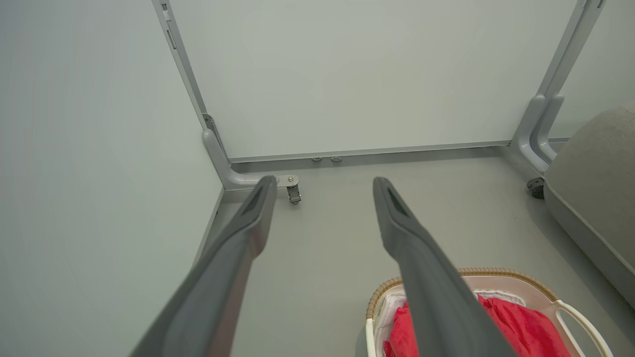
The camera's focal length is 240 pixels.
How far from the camera would you say the spot at (104, 302) is? Roughly is fine.
Answer: It's about 28 cm away.
Give the depth of the spot at (194, 137) relative to the camera. Roughly is fine.
Answer: Maybe 53 cm.
What's the range from the camera to the spot at (107, 158)? Roughly is fine.
Answer: I'd estimate 30 cm.
